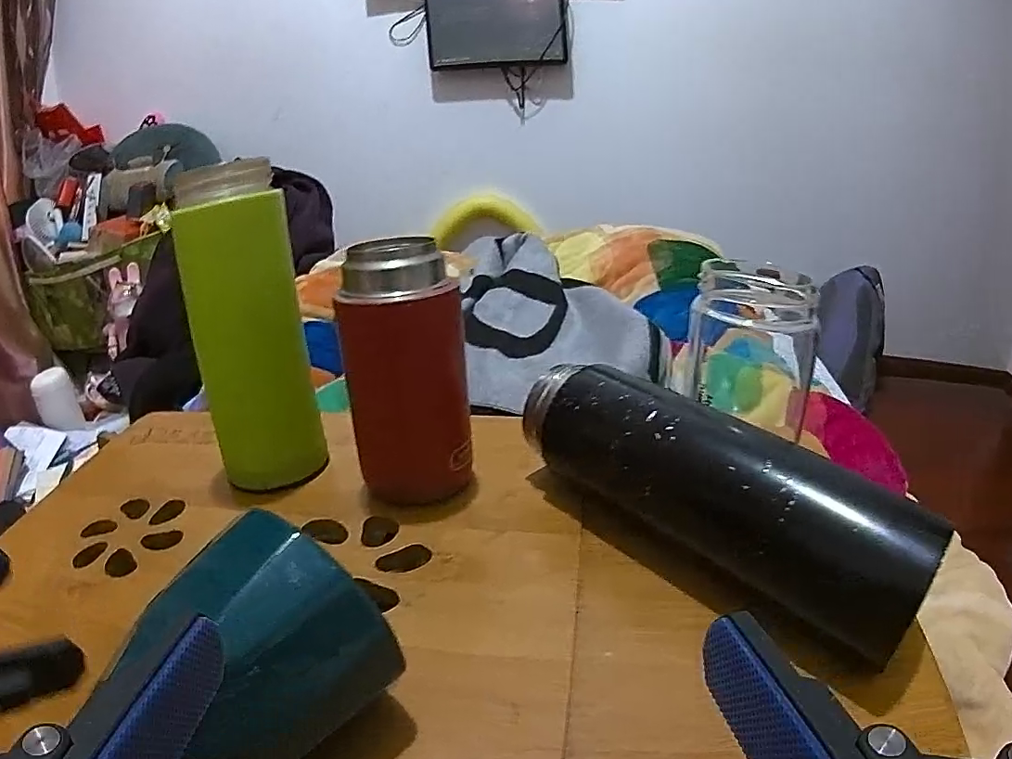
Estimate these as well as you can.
Query: width of the red flask at pixel 396,304?
Options: 8.4 cm | 5.8 cm | 17.7 cm | 12.2 cm
Result: 5.8 cm
Query: Can u tell how long the red flask at pixel 396,304 is
Options: 13.1 cm | 8.6 cm | 5.6 cm | 3.7 cm
Result: 13.1 cm
Query: I'd like to know the distance between the red flask at pixel 396,304 and the tall green bottle at pixel 231,237.
Options: 9.5 cm | 14.3 cm | 6.4 cm
Result: 9.5 cm
